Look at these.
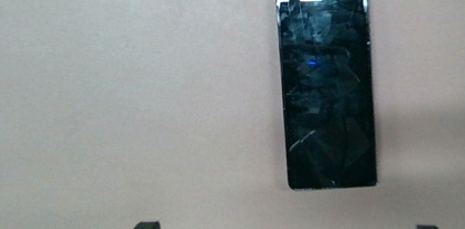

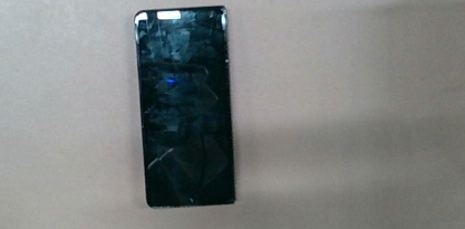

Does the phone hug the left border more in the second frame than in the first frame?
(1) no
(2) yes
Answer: (2)
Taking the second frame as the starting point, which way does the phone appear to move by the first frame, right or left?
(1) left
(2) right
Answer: (2)
